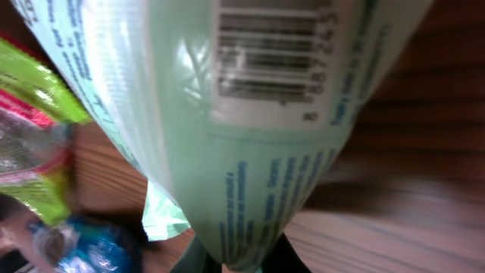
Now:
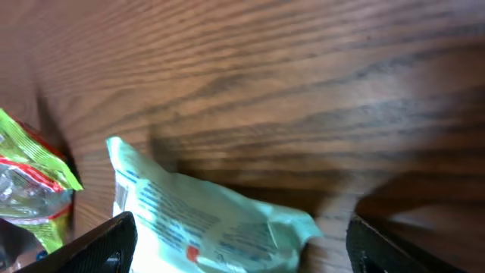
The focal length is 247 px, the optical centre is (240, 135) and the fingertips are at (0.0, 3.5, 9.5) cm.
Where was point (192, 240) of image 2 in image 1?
out of view
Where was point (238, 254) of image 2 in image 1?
out of view
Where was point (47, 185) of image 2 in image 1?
[18, 114]
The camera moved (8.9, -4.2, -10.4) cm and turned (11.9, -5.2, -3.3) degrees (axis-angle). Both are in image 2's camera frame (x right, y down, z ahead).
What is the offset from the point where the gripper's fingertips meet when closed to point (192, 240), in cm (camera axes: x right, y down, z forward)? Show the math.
Same point in image 1: out of view, so can't triangulate
Estimated depth: about 11.1 cm
Right of the camera = (x - centre x) * depth / focal length = (192 - 240) * 11.1 / 247 = -2.2 cm
Down from the camera = (y - centre y) * depth / focal length = (240 - 135) * 11.1 / 247 = 4.7 cm
From the fingertips = (right, down, depth) - fingertips = (-2.2, 4.7, 11.1) - (0.0, 3.5, 9.5) = (-2.2, 1.2, 1.6) cm
Would the fingertips close on that exact spot? no
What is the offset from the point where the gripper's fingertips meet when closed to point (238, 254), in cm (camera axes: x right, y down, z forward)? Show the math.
Same point in image 1: out of view, so can't triangulate
Estimated depth: about 10.7 cm
Right of the camera = (x - centre x) * depth / focal length = (238 - 240) * 10.7 / 247 = -0.1 cm
Down from the camera = (y - centre y) * depth / focal length = (254 - 135) * 10.7 / 247 = 5.2 cm
From the fingertips = (right, down, depth) - fingertips = (-0.1, 5.2, 10.7) - (0.0, 3.5, 9.5) = (-0.1, 1.7, 1.2) cm
Would the fingertips close on that exact spot? no
